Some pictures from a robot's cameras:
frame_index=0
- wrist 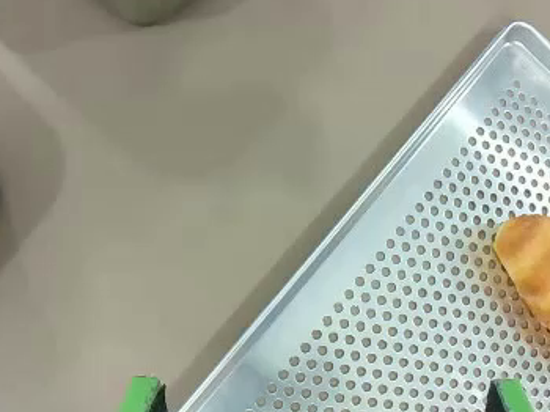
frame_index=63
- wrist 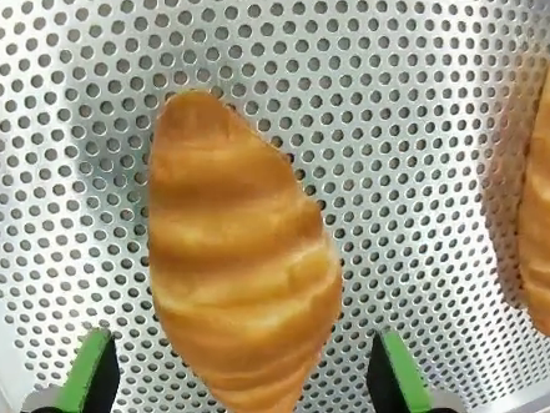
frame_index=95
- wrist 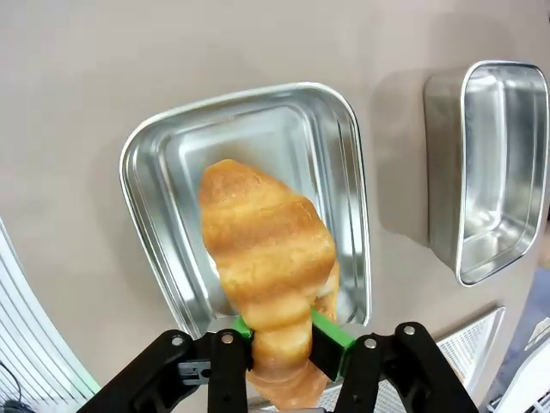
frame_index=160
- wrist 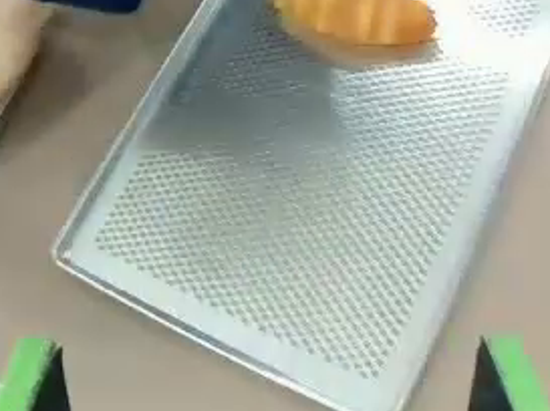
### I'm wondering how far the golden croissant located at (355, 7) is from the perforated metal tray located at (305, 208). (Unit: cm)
16.6

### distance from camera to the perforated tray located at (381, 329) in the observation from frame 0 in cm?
26.4

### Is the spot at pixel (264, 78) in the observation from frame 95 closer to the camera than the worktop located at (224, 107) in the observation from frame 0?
yes

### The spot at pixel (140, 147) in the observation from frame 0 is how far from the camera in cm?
26.6

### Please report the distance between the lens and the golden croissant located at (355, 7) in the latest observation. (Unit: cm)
56.7

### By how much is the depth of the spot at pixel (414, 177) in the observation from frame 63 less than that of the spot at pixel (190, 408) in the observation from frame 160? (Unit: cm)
34.5

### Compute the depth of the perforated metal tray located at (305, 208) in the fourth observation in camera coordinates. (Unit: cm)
56.3

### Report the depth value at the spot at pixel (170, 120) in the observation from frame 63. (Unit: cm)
13.8

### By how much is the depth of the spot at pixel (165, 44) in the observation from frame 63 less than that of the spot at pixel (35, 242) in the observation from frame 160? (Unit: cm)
46.1

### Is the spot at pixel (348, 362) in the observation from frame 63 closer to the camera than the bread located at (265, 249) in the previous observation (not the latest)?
no

